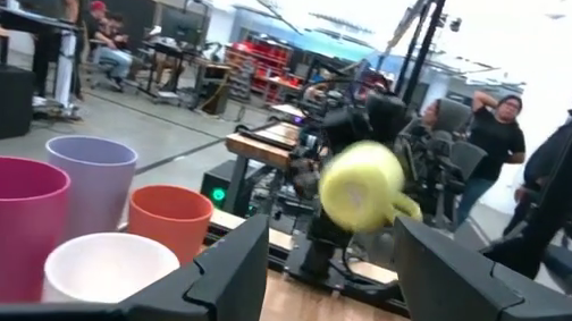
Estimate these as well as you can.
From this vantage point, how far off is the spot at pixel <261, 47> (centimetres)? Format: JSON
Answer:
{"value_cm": 551.2}
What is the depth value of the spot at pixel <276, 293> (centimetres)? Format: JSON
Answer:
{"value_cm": 68.6}
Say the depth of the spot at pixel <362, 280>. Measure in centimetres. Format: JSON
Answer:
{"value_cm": 74.3}
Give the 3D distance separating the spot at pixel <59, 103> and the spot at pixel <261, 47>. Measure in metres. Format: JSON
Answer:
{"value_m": 2.765}
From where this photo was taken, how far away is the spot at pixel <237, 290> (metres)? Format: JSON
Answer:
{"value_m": 0.071}
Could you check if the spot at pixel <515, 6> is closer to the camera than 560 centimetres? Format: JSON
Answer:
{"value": true}
